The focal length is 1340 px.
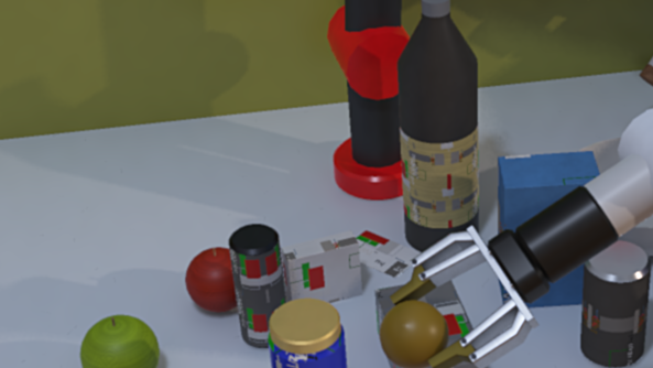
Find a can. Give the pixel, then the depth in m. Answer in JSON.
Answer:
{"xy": [616, 305], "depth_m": 1.329}

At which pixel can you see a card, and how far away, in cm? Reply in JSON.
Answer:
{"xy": [384, 253], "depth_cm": 156.8}

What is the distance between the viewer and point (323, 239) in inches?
58.18

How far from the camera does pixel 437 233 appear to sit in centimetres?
154.1

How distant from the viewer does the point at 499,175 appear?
1425mm

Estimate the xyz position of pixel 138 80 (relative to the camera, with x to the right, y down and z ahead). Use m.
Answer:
(-0.254, -0.139, 1.812)

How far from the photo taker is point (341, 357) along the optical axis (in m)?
1.254

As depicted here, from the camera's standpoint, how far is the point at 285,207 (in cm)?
166.2

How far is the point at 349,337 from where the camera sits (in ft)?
4.762

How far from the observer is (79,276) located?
62.08 inches

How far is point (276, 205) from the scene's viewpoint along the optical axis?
65.64 inches

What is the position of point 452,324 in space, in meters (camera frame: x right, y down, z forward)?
(0.128, 0.143, 1.365)
